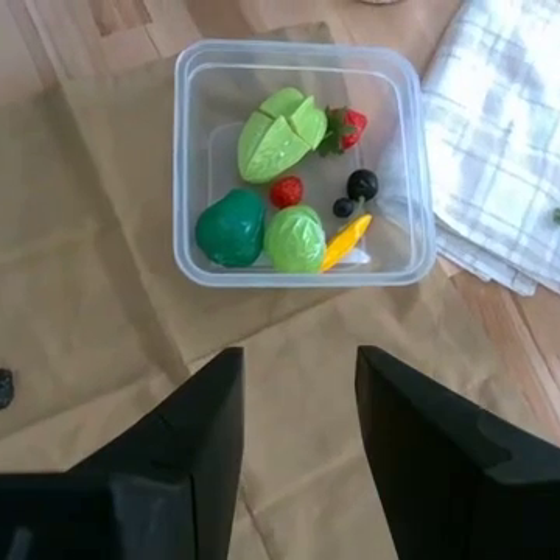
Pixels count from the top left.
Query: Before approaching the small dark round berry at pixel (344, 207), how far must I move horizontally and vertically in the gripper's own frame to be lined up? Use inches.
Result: right: 2.1, down: 1.1
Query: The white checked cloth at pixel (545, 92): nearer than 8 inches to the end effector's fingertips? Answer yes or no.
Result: no
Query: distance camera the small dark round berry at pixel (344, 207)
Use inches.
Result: 15.2
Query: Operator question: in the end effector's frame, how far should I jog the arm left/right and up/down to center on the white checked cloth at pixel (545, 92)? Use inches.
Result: right: 9.2, up: 2.2
